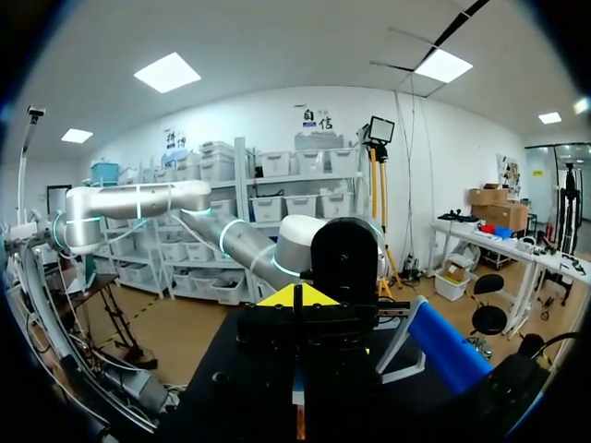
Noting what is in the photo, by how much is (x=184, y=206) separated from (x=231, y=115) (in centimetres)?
220.8

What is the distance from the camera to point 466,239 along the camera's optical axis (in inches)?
58.06

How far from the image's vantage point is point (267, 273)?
1.255 feet

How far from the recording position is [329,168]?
1843 millimetres

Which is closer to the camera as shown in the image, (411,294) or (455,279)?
(455,279)

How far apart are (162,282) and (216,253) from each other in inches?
45.85

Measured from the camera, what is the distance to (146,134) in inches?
87.23

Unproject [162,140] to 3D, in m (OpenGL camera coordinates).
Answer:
(-2.068, 1.133, -2.236)

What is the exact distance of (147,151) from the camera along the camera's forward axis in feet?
7.38

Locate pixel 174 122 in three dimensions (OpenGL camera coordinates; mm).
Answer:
(-1841, 1386, -2205)

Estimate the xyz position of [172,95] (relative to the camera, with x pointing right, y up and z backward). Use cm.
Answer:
(-164.2, 155.4, -175.0)

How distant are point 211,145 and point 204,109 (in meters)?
0.99

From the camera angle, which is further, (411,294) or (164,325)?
(411,294)

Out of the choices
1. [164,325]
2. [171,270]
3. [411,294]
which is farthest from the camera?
[171,270]

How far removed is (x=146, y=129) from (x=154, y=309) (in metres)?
2.71

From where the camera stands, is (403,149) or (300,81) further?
(403,149)

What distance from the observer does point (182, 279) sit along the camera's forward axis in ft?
6.53

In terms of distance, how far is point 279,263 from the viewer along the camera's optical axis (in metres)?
0.36

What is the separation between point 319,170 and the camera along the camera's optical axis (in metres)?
1.79

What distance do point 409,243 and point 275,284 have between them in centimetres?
256.8

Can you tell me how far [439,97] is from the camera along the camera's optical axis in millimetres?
2013

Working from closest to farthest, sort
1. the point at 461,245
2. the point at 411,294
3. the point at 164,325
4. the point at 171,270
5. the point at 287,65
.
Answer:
the point at 164,325 < the point at 287,65 < the point at 411,294 < the point at 171,270 < the point at 461,245

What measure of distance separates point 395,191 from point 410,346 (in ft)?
7.22
